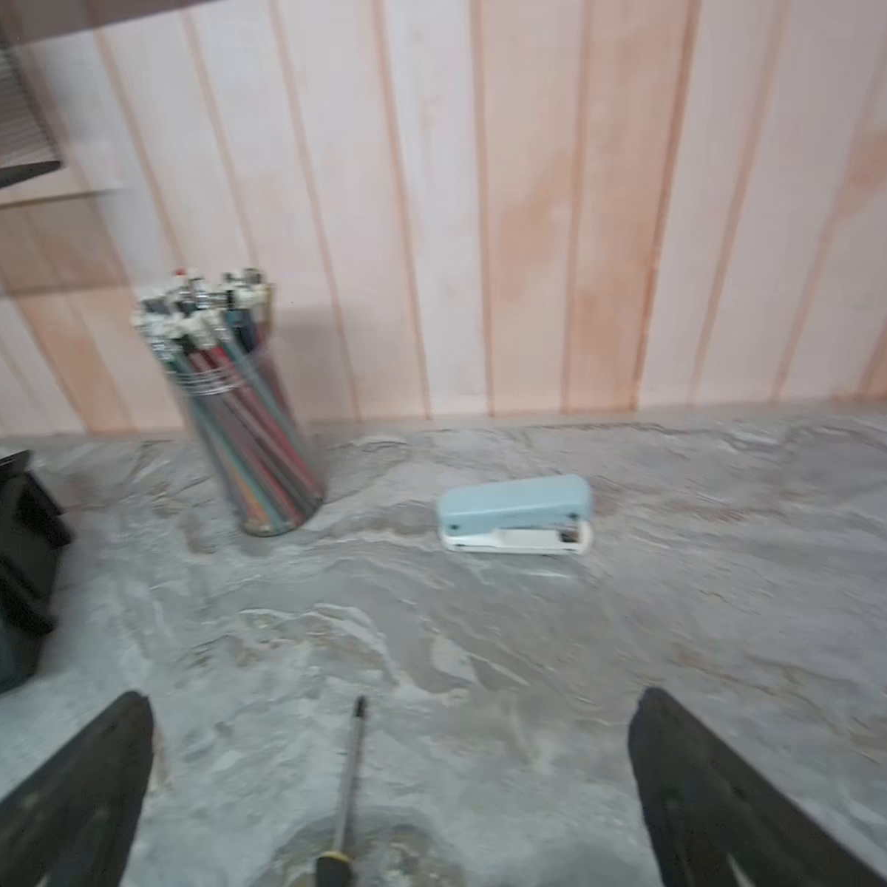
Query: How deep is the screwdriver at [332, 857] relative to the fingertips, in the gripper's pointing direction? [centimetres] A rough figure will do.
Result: 6 centimetres
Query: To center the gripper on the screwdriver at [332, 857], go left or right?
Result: Left
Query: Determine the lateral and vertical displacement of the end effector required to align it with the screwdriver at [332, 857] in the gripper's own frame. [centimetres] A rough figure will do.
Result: Left 2 centimetres / down 18 centimetres
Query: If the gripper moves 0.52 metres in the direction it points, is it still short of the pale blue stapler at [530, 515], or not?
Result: No
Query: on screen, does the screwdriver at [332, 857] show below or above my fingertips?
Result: Below
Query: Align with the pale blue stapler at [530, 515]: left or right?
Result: Right
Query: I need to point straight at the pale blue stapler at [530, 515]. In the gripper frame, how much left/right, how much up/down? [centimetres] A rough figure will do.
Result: Right 10 centimetres / down 11 centimetres
